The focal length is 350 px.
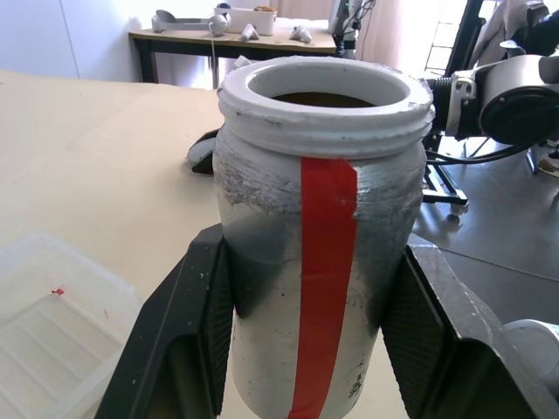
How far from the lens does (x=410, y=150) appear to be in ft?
0.21

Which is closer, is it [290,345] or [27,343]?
[290,345]

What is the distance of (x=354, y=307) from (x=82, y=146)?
1.448 feet

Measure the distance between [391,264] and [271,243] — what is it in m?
0.03

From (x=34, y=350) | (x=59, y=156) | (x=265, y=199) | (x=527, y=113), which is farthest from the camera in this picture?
(x=59, y=156)

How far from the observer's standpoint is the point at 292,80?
0.252ft

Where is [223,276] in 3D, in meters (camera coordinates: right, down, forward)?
(-0.012, 0.014, 0.075)

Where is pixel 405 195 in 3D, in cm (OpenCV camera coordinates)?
(2.3, -0.3, 6.3)

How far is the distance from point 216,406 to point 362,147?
0.192 feet

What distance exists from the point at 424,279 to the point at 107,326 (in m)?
0.20

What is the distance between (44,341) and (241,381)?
0.16 metres

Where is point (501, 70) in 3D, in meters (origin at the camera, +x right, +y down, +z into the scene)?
(0.199, -0.127, 0.305)

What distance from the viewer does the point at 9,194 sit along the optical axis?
320 millimetres

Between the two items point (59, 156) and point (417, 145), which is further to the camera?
point (59, 156)

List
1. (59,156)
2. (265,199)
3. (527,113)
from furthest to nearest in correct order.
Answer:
1. (59,156)
2. (527,113)
3. (265,199)

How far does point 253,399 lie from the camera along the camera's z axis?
0.317 ft

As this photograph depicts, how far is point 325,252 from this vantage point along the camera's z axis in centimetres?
6.3

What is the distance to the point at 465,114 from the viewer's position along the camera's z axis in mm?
326

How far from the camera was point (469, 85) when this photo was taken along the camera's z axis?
317 millimetres

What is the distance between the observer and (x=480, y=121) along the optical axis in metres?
0.31

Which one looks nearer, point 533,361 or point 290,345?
point 290,345

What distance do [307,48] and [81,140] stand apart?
3.409 ft

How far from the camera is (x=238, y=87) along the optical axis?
0.07 m
